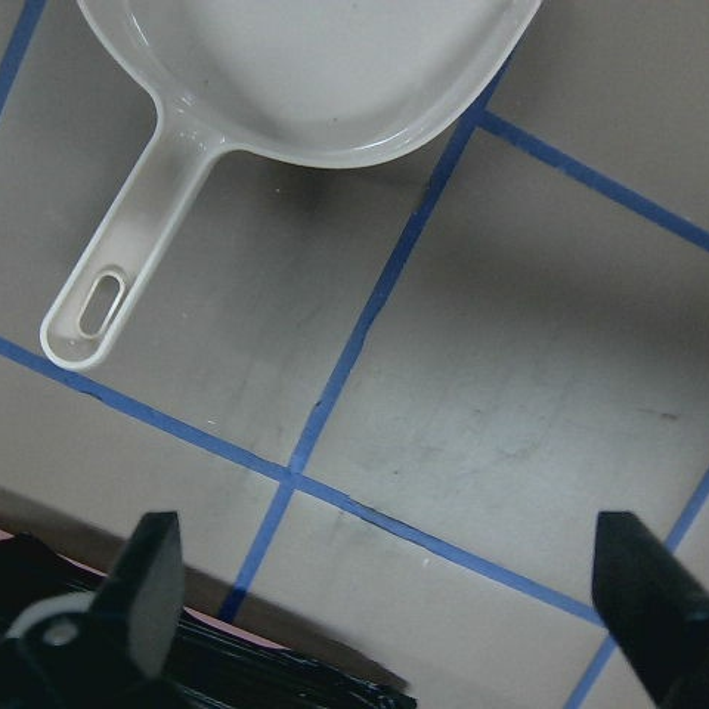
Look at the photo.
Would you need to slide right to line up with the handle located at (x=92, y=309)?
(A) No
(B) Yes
(A) No
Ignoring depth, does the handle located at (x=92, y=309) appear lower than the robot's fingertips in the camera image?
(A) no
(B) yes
(A) no
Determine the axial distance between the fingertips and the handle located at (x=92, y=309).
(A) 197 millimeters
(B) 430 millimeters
(A) 197 millimeters
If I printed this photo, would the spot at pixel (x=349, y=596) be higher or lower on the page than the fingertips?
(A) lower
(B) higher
(A) lower
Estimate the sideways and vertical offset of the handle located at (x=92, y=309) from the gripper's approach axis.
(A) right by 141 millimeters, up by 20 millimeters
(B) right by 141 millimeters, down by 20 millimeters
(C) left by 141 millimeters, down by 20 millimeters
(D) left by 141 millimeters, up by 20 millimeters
(D) left by 141 millimeters, up by 20 millimeters
